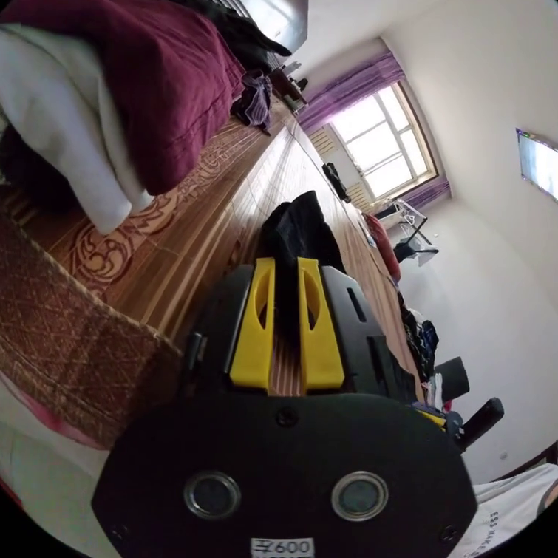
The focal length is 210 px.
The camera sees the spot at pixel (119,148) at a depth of 13 cm.
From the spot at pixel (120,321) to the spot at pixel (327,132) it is 673 cm.
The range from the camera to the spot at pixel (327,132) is 510 cm.
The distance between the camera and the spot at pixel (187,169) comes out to 19 cm.
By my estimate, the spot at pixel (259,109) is 80 cm from the camera.
